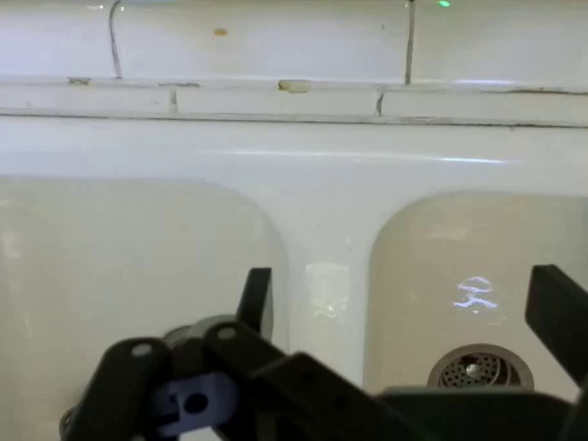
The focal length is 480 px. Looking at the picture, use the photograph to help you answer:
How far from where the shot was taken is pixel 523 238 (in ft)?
1.584

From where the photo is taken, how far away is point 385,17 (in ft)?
0.826

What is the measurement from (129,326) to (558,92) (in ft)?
1.555

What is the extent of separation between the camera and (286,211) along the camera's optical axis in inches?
12.10

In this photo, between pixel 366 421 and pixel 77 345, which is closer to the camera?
pixel 366 421

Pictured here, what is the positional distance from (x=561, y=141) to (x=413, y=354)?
0.354 m

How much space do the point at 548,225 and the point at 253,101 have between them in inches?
13.74

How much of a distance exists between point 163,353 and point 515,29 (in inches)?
9.51

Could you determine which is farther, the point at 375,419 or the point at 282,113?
the point at 282,113

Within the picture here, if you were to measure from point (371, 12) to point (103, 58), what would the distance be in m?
0.152

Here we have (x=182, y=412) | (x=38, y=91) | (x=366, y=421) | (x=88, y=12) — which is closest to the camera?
(x=366, y=421)

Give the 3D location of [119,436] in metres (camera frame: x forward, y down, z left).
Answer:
(0.084, 0.038, 0.030)

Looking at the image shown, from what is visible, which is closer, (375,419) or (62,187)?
(375,419)

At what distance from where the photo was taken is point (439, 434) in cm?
8.4

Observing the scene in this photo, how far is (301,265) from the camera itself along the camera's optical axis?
0.324 meters

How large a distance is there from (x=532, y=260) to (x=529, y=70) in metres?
0.291

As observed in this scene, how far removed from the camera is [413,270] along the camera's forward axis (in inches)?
20.33

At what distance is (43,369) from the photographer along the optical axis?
0.569m

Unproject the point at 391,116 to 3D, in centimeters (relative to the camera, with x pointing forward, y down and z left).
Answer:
(27.7, -6.0, -5.7)

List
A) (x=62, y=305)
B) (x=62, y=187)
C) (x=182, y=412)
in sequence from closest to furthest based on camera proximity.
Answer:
(x=182, y=412)
(x=62, y=187)
(x=62, y=305)

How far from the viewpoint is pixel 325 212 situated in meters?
0.305

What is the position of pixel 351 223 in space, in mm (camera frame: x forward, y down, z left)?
(306, 2, -37)

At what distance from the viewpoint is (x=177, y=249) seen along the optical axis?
0.508 metres
